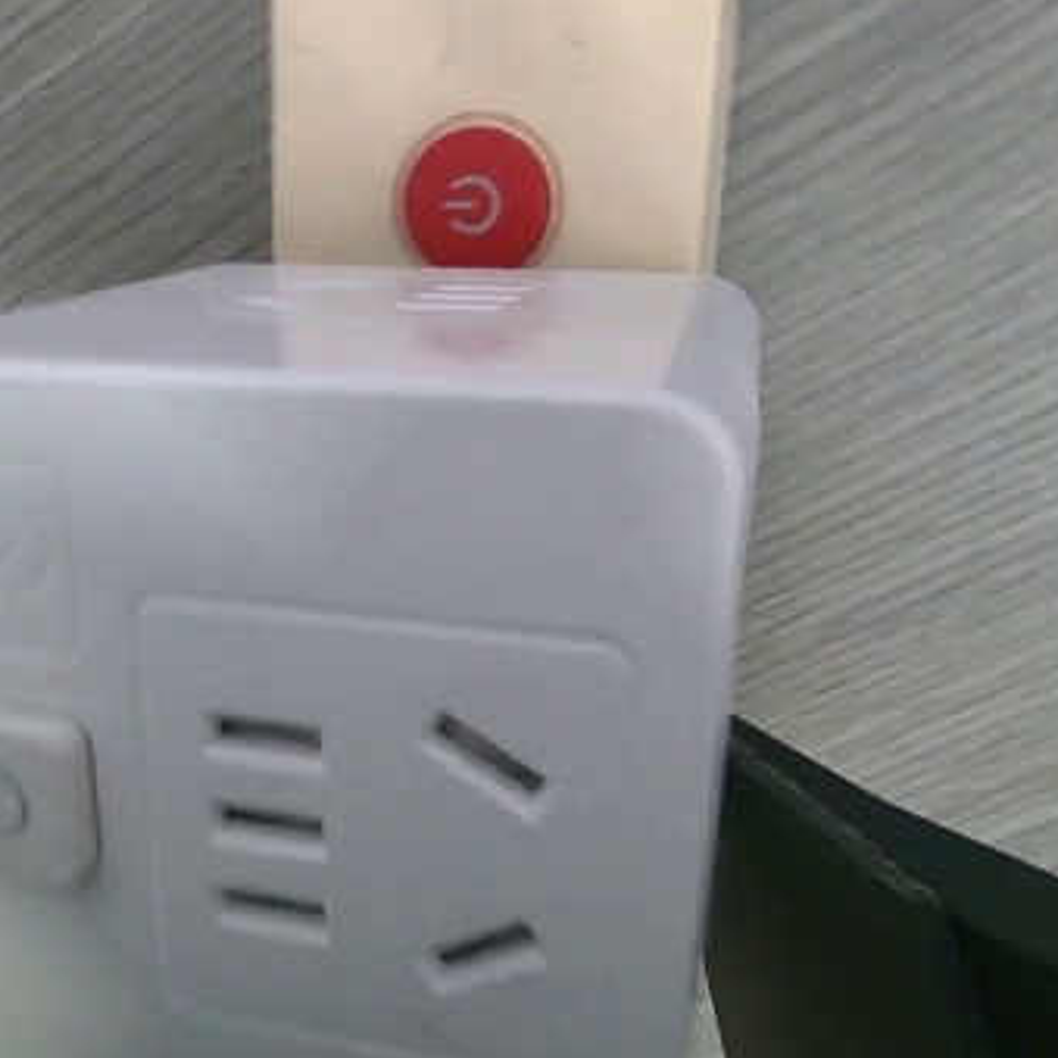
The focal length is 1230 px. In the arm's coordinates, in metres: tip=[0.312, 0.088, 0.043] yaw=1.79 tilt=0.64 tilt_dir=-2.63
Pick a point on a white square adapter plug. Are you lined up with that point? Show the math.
White square adapter plug: pixel (288, 603)
Spot straight below the gripper: (328, 735)
Offset right in the picture ≈ 0.013 m (as if seen from straight overhead; perspective puts the point's pixel left of the landing spot)
Offset up in the picture ≈ 0.037 m
Picture right, in the arm's axes = (cos(yaw), sin(yaw)) = (cos(1.79), sin(1.79)) = (-0.217, 0.976)
Picture up, in the arm's axes = (-sin(yaw), cos(yaw)) = (-0.976, -0.217)
Move = offset right × picture right + offset up × picture up = 0.013 × (-0.217, 0.976) + 0.037 × (-0.976, -0.217) = (-0.039, 0.005) m
Goal = tip + move = (0.312, 0.088) + (-0.039, 0.005) = (0.273, 0.093) m
Length of the move = √((-0.039)² + 0.005²) = 0.039 m
Lined up (within 0.02 m)? 0.039 ≥ 0.02, so no
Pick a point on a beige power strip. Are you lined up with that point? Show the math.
Beige power strip: pixel (504, 51)
Spot straight below the gripper: (328, 735)
Offset right in the picture ≈ 0.018 m
Offset up in the picture ≈ 0.078 m
Picture right, in the arm's axes = (cos(yaw), sin(yaw)) = (cos(1.79), sin(1.79)) = (-0.217, 0.976)
Picture up, in the arm's axes = (-sin(yaw), cos(yaw)) = (-0.976, -0.217)
Move = offset right × picture right + offset up × picture up = 0.018 × (-0.217, 0.976) + 0.078 × (-0.976, -0.217) = (-0.080, 0.001) m
Goal = tip + move = (0.312, 0.088) + (-0.080, 0.001) = (0.232, 0.089) m
Length of the move = √((-0.080)² + 0.001²) = 0.080 m
Lined up (within 0.02 m)? 0.080 ≥ 0.02, so no
